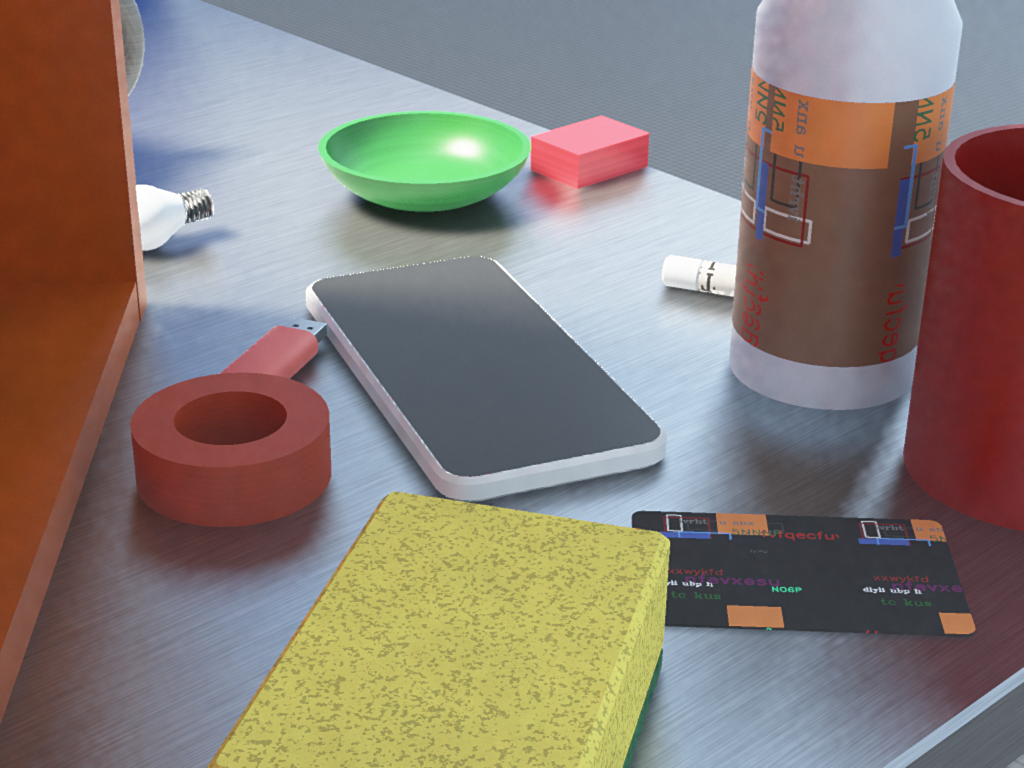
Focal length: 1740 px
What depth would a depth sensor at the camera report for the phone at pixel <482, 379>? 541 mm
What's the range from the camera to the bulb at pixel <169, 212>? 639 mm
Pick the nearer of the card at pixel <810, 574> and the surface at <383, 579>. The surface at <383, 579>
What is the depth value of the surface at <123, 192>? 572 mm
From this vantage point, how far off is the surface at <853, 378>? 539 mm
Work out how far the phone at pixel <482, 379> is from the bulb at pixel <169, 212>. 165 mm
